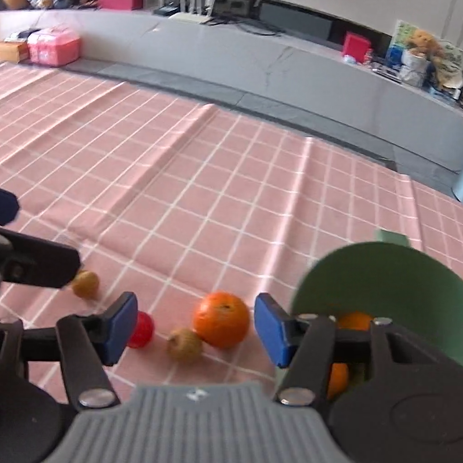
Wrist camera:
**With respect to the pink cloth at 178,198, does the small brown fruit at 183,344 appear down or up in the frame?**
down

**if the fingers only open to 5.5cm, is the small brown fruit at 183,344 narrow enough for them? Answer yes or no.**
yes

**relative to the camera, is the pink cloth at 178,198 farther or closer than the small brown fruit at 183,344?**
farther

